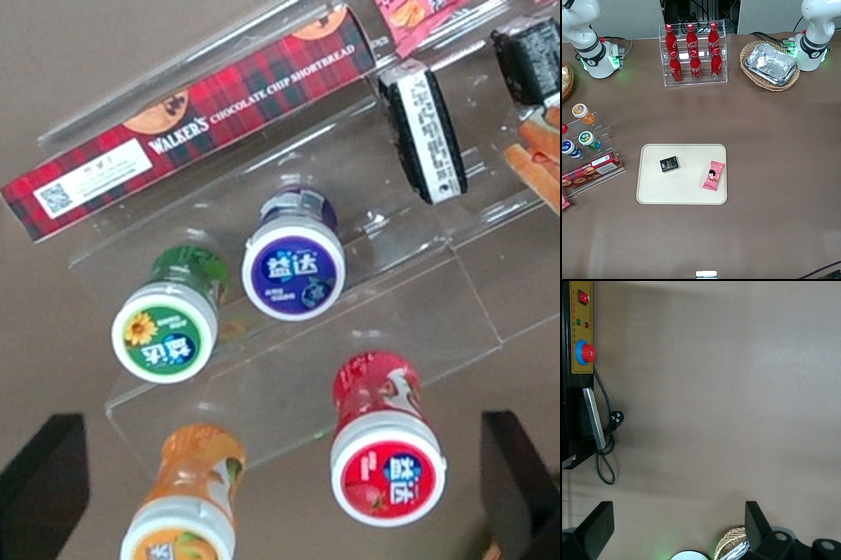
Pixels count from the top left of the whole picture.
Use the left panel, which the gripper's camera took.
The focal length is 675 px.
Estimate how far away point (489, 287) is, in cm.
54.2
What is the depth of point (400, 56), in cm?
45.0
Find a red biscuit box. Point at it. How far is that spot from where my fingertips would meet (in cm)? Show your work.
Where the fingertips would meet: at (290, 419), depth ≈ 15.5 cm
Red biscuit box: at (185, 126), depth ≈ 39.7 cm
Forward = object depth − fingertip depth = 39.7 − 15.5 = 24.2 cm
Right of the fingertips ≈ -7.7 cm
Down from the fingertips ≈ -8.9 cm
Straight-line distance = √(forward² + right² + down²) = √(24.2² + (-7.7)² + (-8.9)²) = 26.9 cm
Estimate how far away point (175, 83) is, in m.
0.48
